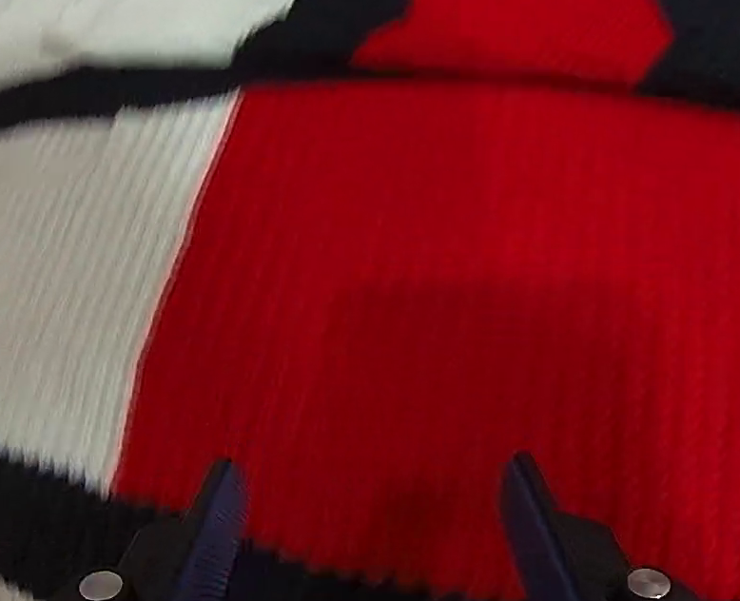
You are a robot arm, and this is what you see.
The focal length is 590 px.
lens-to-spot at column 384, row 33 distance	19.8 cm
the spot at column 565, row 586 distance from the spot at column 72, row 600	7.0 cm
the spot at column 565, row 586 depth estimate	7.4 cm
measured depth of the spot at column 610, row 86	16.9 cm
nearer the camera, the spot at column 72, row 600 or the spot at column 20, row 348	the spot at column 72, row 600
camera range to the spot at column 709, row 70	15.9 cm
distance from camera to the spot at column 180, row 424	14.7 cm
